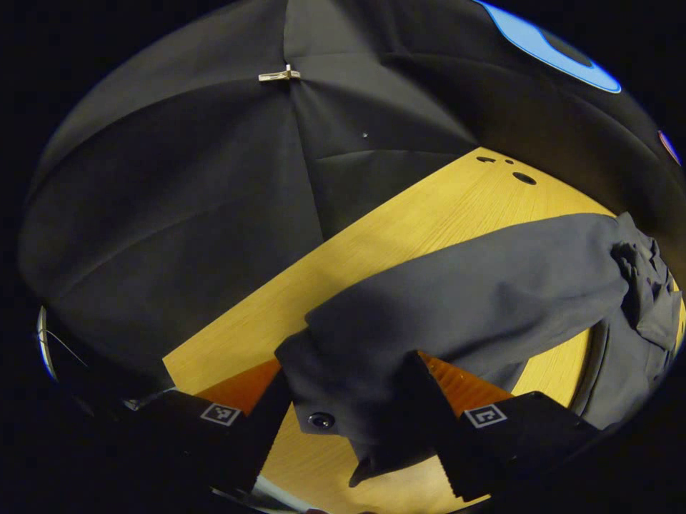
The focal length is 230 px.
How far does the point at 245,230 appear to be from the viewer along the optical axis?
502 mm

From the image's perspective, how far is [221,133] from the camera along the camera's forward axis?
1.167 ft

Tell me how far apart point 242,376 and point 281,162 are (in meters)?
0.48

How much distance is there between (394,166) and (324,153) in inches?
7.04

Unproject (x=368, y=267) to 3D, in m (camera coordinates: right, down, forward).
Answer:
(0.023, 0.011, 0.209)

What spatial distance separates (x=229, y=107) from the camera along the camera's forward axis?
32.7cm

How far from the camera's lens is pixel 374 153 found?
0.51 metres

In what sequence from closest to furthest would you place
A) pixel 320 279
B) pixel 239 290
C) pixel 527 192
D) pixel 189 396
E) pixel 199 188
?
pixel 189 396 → pixel 320 279 → pixel 527 192 → pixel 199 188 → pixel 239 290

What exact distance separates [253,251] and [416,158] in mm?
485

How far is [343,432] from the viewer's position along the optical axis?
103mm

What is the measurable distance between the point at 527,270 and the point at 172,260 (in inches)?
25.21

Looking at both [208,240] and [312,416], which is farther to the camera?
[208,240]

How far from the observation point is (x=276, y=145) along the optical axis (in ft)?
1.41

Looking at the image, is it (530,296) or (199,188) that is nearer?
(530,296)

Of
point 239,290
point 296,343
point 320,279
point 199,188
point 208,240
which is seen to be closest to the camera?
point 296,343

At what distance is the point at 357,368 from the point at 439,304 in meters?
0.08

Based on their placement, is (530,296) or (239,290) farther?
(239,290)

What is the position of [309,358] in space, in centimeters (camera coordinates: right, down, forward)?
(-2.4, 7.7, 14.0)

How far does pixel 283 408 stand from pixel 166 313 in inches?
22.67

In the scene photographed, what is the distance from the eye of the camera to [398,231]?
24.2cm

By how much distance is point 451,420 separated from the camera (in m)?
0.06

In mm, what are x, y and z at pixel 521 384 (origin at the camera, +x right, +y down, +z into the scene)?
(131, 108, 104)

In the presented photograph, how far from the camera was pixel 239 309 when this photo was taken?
188mm
